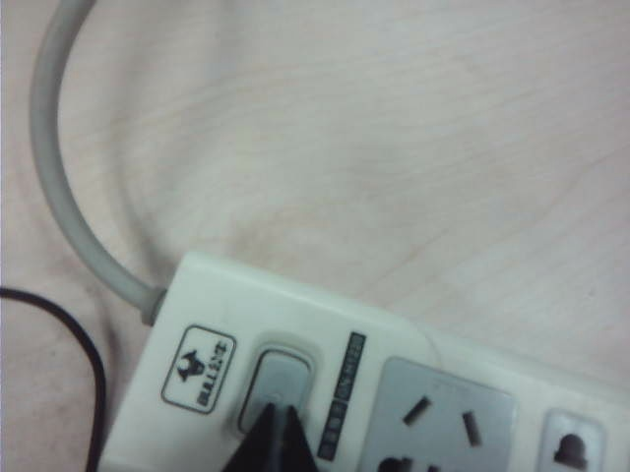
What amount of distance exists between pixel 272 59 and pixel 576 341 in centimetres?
13.8

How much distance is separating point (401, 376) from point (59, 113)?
13.1 cm

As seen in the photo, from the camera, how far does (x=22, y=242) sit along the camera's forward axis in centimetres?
13.4

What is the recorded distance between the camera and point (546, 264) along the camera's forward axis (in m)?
0.15

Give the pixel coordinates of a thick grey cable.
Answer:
(61,177)

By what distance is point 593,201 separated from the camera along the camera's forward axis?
15.6 cm

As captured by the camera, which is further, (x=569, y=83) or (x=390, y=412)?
(x=569, y=83)

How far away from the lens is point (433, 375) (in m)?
0.11

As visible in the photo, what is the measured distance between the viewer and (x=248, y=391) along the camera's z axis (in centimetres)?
10.0

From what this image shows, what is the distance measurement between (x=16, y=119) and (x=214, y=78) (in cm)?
6.3

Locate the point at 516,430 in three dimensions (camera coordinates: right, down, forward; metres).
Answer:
(0.045, 0.045, 0.104)

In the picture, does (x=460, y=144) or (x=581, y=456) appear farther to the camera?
(x=460, y=144)

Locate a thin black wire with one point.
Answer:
(85, 342)

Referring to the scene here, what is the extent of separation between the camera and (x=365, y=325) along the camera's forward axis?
0.347 feet

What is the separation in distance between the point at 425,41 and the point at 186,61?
8.5 centimetres

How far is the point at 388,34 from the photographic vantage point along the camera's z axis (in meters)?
0.16

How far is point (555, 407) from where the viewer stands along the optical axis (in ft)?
0.35

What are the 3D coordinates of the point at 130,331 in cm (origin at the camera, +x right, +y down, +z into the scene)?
(-5.7, 2.8, 13.2)

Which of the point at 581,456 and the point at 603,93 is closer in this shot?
the point at 581,456
